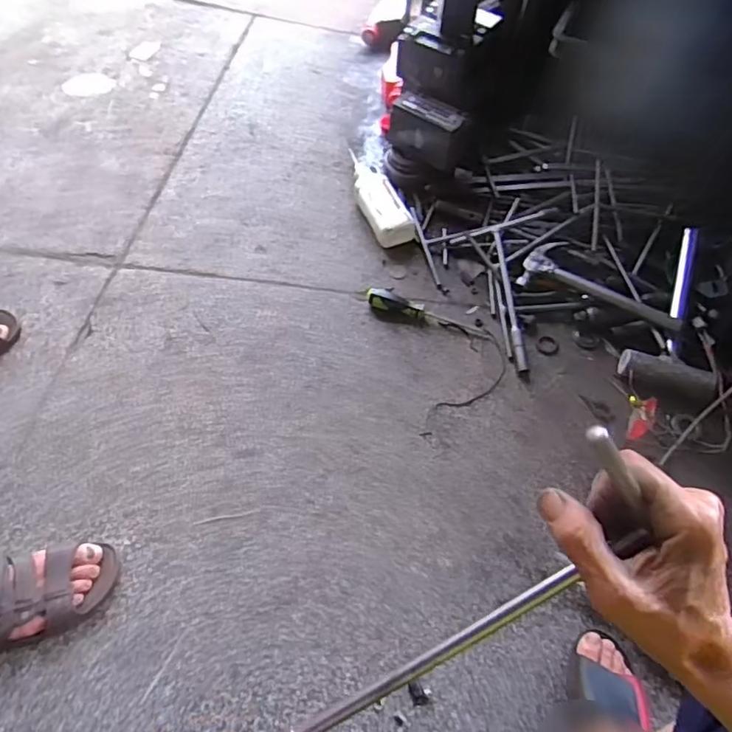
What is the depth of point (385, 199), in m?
1.126
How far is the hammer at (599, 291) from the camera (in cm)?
102.2
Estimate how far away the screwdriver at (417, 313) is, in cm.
101.2
